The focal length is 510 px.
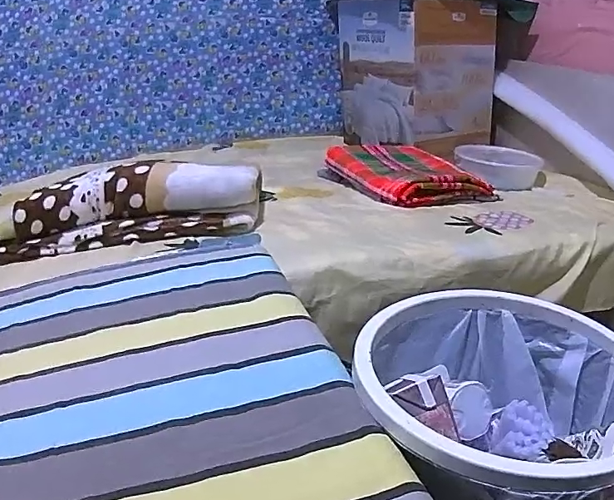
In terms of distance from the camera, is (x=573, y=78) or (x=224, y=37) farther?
(x=224, y=37)

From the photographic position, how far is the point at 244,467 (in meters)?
0.267

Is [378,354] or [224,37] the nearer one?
[378,354]

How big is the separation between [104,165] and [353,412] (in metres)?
1.353

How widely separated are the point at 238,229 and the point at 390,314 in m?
0.497

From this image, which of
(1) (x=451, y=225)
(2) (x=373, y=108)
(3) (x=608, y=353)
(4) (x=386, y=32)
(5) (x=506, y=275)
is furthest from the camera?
(2) (x=373, y=108)

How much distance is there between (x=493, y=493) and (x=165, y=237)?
71.4 cm

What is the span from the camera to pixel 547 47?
1317 millimetres

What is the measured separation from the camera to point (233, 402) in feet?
1.063

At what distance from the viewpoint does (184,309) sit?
455 mm

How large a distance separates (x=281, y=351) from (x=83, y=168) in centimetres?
124.6

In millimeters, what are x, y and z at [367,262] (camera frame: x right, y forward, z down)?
(88, 745, 18)

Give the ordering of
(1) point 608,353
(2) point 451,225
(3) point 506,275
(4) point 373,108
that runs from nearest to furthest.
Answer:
1. (1) point 608,353
2. (3) point 506,275
3. (2) point 451,225
4. (4) point 373,108

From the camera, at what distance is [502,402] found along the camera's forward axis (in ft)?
1.456

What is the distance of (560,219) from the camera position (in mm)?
945

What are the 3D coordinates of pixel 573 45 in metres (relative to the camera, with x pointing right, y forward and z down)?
(0.692, 1.224, -0.623)

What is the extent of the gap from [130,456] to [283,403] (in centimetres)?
10.5

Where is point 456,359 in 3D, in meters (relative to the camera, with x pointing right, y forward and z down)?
(0.136, 0.443, 0.098)

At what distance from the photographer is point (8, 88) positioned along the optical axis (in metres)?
1.276

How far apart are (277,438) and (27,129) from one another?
4.670ft

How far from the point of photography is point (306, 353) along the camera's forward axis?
0.377 m

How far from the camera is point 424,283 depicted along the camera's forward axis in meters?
0.755

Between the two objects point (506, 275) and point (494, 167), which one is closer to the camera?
point (506, 275)
